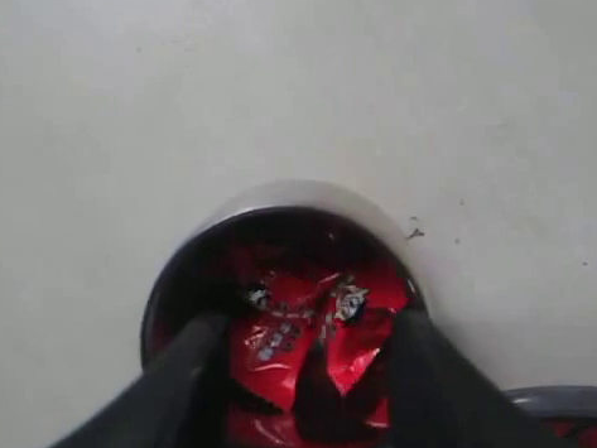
Prompt: How far away does point 486,295 sit from the point where this was shot?
Response: 0.218 m

Prompt: What's the camera depth reading for point 192,117?
Response: 0.221 m

Prompt: Need depth of point 443,179 from the camera.
Response: 0.216 m

Prompt: So how far is point 182,75 from point 443,179?
Response: 0.100 m

